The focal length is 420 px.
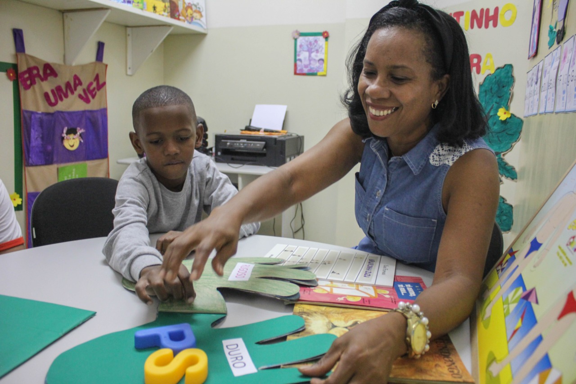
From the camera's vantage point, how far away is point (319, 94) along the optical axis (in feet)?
9.59

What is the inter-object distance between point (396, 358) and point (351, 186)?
82.6 inches

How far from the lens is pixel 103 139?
2639 millimetres

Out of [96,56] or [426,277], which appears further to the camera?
[96,56]

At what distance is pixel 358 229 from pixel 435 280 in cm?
193

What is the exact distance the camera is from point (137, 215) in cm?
111

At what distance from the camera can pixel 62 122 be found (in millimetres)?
2340

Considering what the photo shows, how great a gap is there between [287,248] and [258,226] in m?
0.17

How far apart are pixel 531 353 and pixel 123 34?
297cm

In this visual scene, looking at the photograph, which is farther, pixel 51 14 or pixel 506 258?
pixel 51 14

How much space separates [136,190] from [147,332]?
0.63 metres

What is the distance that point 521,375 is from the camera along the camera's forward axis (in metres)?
0.47

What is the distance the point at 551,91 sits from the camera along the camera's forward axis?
132cm

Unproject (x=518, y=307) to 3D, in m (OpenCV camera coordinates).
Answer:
(0.33, 0.17, 0.60)

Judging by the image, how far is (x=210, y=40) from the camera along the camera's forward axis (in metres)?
3.11

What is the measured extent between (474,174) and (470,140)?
13cm

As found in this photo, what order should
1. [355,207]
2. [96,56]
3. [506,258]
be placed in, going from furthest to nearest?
[96,56], [355,207], [506,258]

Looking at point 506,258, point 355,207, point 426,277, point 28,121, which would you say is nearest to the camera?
point 506,258

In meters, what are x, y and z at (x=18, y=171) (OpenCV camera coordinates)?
(-1.40, -0.11, 2.18)

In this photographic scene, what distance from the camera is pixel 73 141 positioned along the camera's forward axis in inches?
95.3

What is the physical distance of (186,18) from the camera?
2.90 m

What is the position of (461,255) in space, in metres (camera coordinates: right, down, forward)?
(0.33, 0.12, 0.80)

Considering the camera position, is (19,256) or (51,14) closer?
(19,256)
